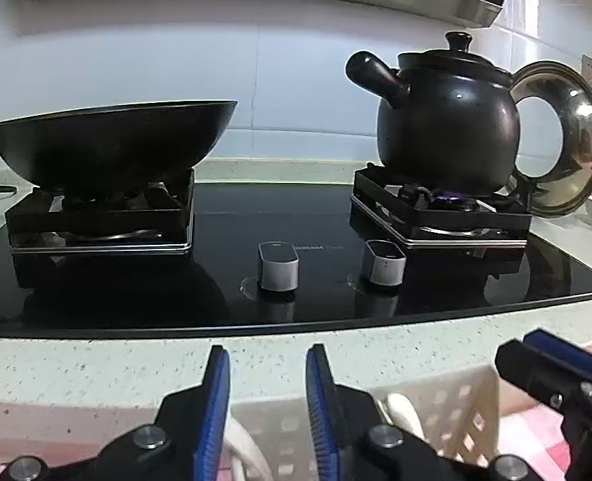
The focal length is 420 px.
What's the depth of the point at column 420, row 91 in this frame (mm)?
484 millimeters.

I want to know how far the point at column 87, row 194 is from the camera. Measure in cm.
41.0 centimeters.

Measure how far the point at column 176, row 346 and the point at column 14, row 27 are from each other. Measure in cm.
72.9 centimeters.

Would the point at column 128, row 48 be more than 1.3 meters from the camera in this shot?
No.

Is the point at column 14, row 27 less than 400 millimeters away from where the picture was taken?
No.

